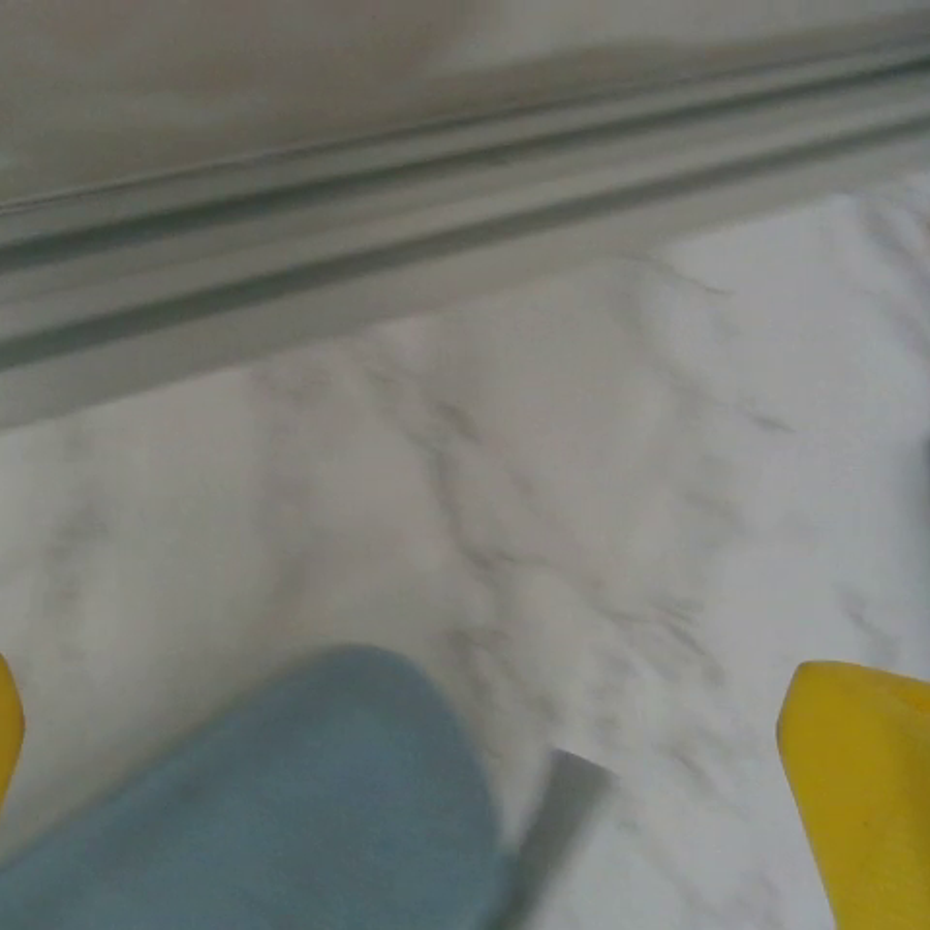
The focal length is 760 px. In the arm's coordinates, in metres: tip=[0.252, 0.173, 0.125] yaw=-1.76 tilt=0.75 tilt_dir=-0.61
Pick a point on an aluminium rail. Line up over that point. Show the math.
Aluminium rail: at (359, 216)
Going straight down, the gripper lands at: (249, 635)
Offset right in the image: about 0.030 m
Offset up in the image: about 0.129 m
Image right, in the arm's axes = (cos(yaw), sin(yaw)) = (cos(-1.76), sin(-1.76)) = (-0.188, -0.982)
Image up, in the arm's axes = (-sin(yaw), cos(yaw)) = (0.982, -0.188)
Move = offset right * image right + offset up * image up = 0.030 * (-0.188, -0.982) + 0.129 * (0.982, -0.188) = (0.121, -0.054) m
Goal = tip + move = (0.252, 0.173) + (0.121, -0.054) = (0.373, 0.119) m
Length of the move = sqrt(0.121^2 + (-0.054)^2) = 0.133 m
Lined up before moving (within 0.02 m)? 0.133 >= 0.02, so no
